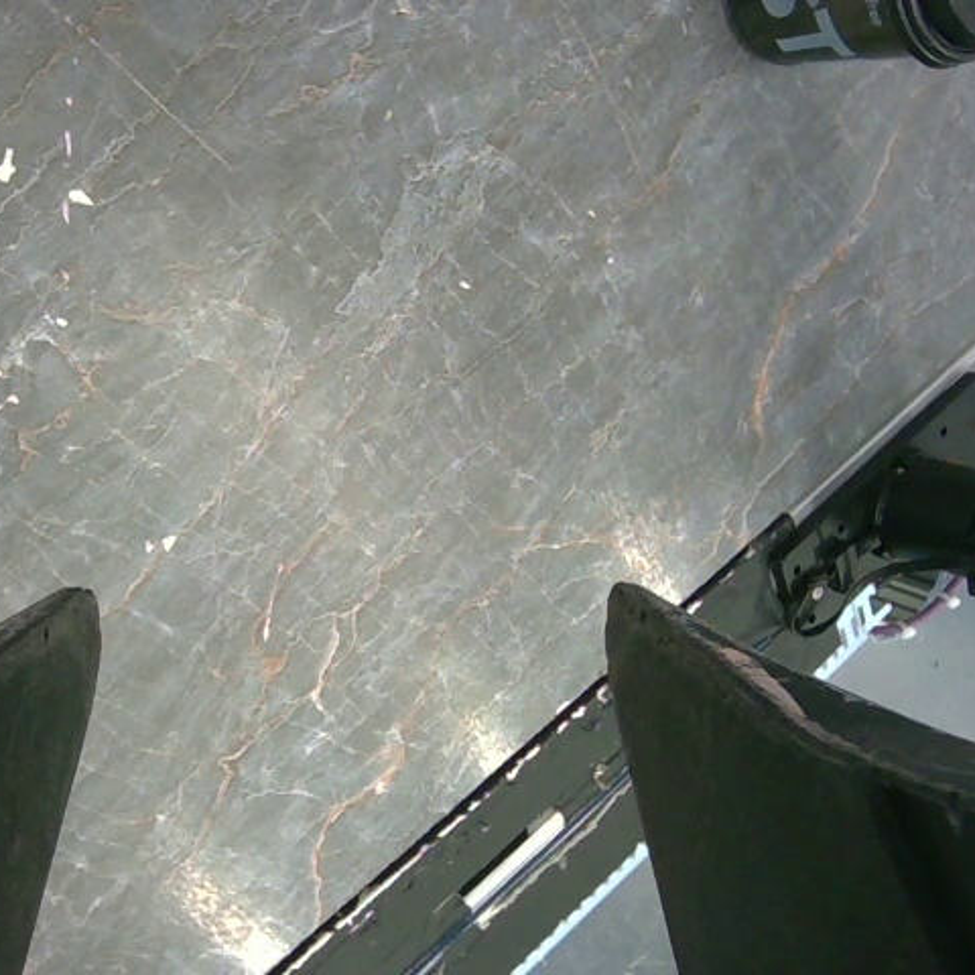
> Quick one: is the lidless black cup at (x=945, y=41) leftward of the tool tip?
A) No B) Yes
A) No
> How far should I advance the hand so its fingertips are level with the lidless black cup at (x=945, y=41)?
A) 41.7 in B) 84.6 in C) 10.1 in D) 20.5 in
C) 10.1 in
